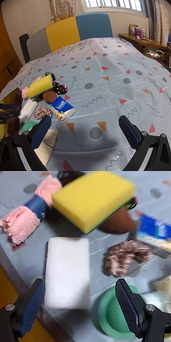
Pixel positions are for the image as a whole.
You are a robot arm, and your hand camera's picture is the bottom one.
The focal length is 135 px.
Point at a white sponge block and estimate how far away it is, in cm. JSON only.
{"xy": [68, 273], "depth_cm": 16.5}
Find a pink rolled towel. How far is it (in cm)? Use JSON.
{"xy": [30, 214], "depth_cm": 18.2}
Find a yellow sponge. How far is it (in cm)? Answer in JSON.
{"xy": [94, 199], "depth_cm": 15.5}
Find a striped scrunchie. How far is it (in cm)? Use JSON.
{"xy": [125, 258], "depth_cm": 18.0}
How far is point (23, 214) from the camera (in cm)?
17.6
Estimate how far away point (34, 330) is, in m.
0.109
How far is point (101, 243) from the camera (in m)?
0.205
